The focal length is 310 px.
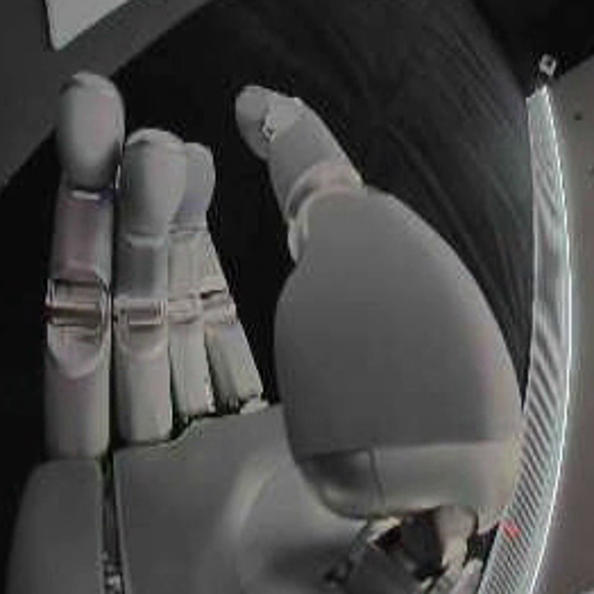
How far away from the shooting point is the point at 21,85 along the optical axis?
0.119 m

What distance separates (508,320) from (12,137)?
5.671ft

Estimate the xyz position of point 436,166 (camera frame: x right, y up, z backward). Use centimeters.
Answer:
(56.3, 39.5, -109.7)

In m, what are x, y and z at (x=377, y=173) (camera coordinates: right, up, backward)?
(0.262, 0.309, -0.922)

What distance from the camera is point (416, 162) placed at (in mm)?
1029

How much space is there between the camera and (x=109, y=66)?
0.195 metres

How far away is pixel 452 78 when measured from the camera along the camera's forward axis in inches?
49.77

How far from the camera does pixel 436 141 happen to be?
43.98 inches

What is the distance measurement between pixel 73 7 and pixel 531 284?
2074 millimetres

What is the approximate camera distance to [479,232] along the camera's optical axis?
1.228m

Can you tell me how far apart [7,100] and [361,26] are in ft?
3.736

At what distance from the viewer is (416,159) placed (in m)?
1.031

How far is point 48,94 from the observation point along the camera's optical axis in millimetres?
149

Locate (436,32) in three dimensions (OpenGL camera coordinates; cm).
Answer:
(74.5, 103.9, -122.1)

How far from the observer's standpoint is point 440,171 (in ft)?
3.639
